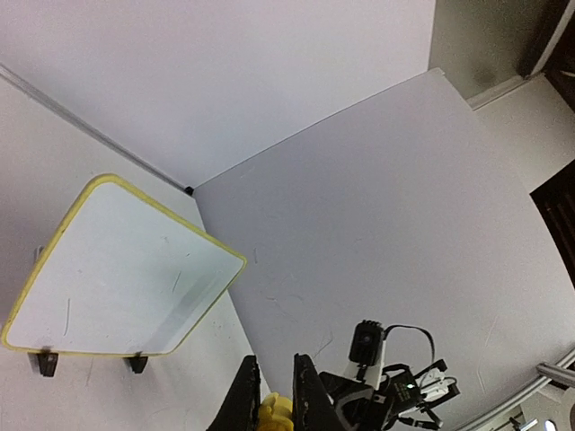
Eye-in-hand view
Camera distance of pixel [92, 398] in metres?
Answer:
0.279m
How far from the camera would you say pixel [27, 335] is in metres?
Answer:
0.210m
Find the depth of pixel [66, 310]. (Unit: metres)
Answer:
0.240m
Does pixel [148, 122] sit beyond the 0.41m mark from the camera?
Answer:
yes
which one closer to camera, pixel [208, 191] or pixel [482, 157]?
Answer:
pixel [482, 157]
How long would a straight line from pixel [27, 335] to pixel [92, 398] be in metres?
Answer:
0.131m
